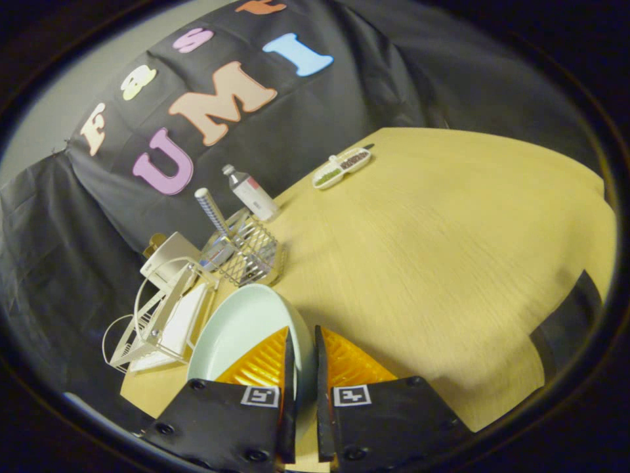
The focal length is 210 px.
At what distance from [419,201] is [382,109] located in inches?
24.02

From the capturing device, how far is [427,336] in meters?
0.11

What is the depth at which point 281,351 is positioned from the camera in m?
0.10

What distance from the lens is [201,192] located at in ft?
0.60

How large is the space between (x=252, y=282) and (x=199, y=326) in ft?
0.53

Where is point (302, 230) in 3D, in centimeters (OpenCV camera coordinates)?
(-2.2, -1.1, 36.3)

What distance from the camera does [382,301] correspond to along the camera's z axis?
0.16 meters

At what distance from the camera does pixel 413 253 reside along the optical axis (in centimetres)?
17.9

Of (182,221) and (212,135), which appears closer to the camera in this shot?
(212,135)

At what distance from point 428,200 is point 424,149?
7.18 inches

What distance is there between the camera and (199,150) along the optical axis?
2.409 ft

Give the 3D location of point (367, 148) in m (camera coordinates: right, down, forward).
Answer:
(0.140, -0.268, 0.513)

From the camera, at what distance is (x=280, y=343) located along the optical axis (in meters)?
0.11

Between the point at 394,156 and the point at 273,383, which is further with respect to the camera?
the point at 394,156

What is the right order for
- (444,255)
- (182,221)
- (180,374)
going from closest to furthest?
1. (444,255)
2. (180,374)
3. (182,221)

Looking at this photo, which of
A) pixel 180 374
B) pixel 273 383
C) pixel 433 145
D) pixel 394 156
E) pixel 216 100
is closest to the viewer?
pixel 273 383

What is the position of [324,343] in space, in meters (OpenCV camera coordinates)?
(0.006, 0.074, 0.114)

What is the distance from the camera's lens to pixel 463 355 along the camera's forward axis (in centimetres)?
8.5

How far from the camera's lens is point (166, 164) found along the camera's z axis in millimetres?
748

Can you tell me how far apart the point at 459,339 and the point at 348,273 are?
0.13 meters

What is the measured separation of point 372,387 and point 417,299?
3.81 inches

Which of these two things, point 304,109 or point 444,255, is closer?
point 444,255

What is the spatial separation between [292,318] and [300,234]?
23.6 cm
